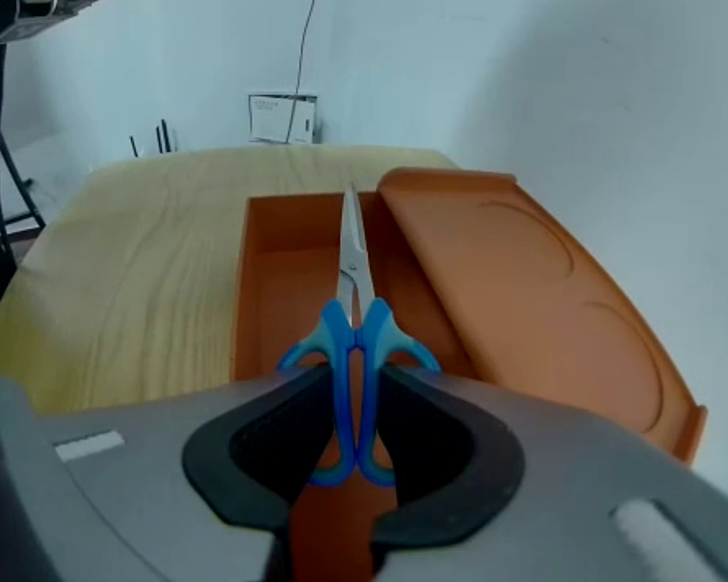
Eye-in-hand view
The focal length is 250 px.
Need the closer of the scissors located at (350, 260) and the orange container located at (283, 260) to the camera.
The scissors.
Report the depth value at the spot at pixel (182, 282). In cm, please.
17.0 centimetres.
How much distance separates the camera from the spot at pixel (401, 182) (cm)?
17.0 centimetres.
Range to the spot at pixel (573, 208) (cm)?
22.4 centimetres.
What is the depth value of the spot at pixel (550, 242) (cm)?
15.7 centimetres.
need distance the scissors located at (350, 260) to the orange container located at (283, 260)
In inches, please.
3.7 inches.
